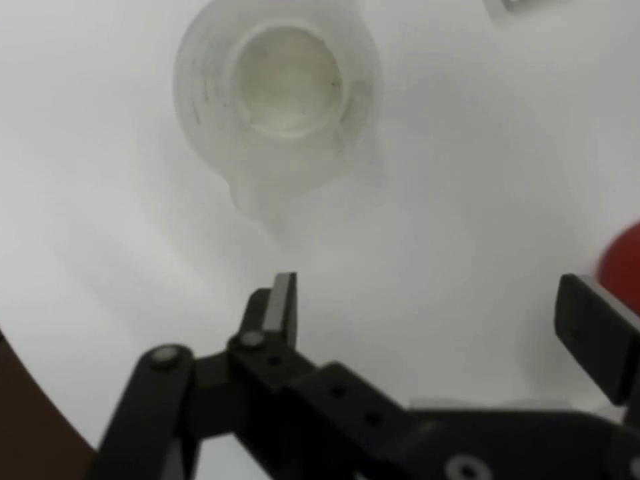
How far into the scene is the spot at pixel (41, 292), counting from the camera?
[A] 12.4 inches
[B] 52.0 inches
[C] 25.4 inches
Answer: A
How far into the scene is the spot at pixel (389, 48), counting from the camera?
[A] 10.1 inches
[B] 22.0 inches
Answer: A
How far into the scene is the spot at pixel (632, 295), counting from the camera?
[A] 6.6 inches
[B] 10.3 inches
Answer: B
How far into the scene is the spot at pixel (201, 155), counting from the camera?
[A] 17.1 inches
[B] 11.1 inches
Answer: B
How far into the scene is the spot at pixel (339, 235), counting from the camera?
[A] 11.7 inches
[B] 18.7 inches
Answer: A
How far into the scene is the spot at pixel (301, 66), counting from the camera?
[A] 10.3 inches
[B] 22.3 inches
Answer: A
